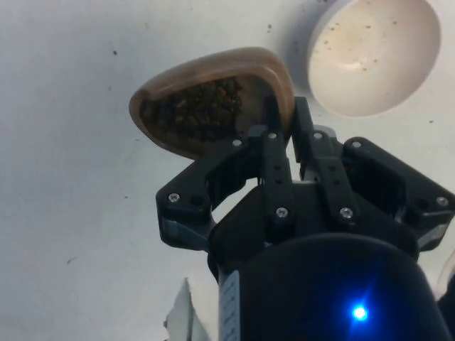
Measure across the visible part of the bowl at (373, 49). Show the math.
Actual span ~ 11.6 cm
Edge pixels: (307, 58), (436, 58)
Span in the image = 436 - 307 = 129 px
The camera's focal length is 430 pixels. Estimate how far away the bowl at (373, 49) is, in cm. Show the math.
Distance from the camera = focal length * actual span / span in the image = 430 * 11.6 / 129 = 38.7 cm
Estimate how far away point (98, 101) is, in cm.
42.6
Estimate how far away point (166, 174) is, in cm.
48.8
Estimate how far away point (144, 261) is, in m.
0.573
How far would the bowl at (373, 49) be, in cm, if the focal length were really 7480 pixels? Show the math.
Distance from the camera = focal length * actual span / span in the image = 7480 * 11.6 / 129 = 672.6 cm
